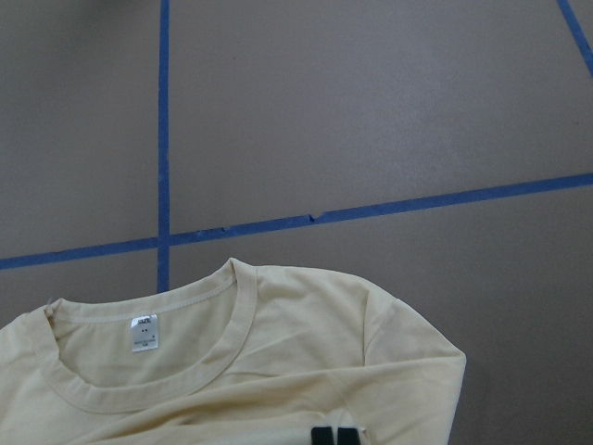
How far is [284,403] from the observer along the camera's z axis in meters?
0.302

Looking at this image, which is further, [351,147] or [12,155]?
[12,155]

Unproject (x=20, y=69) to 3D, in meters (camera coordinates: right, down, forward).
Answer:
(-0.300, -0.164, 0.462)

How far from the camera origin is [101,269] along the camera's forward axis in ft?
1.185

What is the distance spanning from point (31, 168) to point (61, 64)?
0.414ft

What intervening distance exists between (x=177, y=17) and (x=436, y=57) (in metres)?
0.276

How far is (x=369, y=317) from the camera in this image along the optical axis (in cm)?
31.5

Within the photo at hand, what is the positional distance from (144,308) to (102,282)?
4.6 cm

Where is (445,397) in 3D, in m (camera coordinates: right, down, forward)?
(0.097, 0.115, 0.281)

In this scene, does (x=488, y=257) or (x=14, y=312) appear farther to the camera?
(x=14, y=312)

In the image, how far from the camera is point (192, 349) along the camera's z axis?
325 mm

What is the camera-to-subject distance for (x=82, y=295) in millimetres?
354

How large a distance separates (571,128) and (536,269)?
0.434ft

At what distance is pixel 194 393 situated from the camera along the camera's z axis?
1.024 ft

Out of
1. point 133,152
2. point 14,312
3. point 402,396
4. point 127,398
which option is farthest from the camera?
point 133,152

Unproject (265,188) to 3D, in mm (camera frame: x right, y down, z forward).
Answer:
(-28, -28, 373)

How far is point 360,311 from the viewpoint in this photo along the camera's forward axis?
12.68 inches

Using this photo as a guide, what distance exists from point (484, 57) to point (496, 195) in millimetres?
142

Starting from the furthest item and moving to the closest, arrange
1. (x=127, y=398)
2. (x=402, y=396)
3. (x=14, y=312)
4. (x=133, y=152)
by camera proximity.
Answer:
(x=133, y=152)
(x=14, y=312)
(x=127, y=398)
(x=402, y=396)

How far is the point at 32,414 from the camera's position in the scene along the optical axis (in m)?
0.319

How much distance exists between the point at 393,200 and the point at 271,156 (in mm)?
114

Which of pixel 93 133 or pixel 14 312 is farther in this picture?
pixel 93 133

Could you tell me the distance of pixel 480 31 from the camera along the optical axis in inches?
16.13
